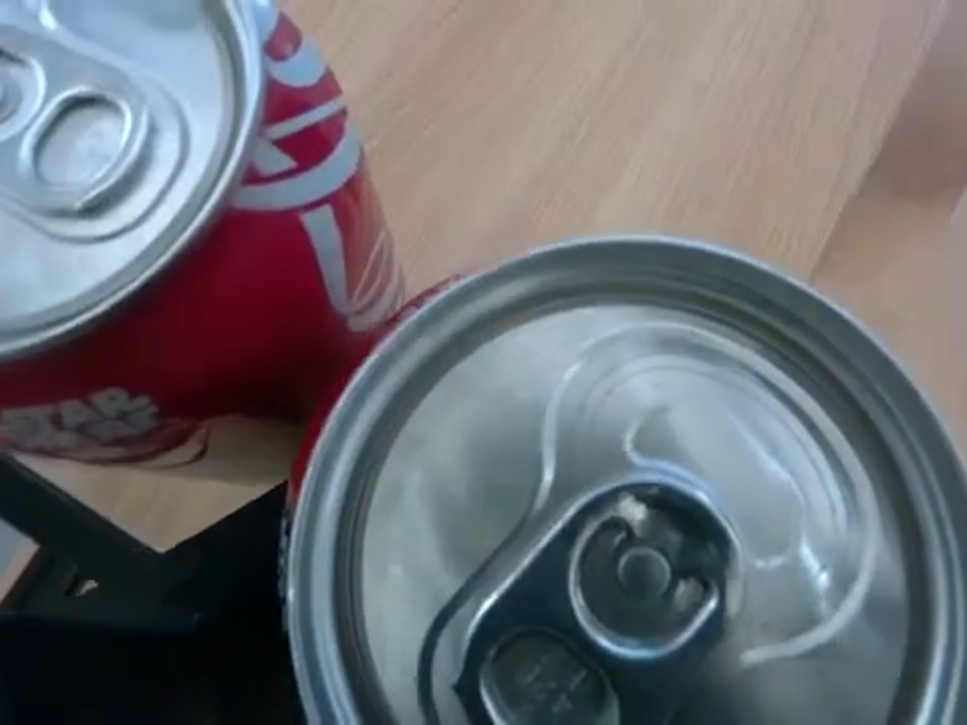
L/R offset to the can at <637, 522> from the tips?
0.5 cm to the right, roughly.
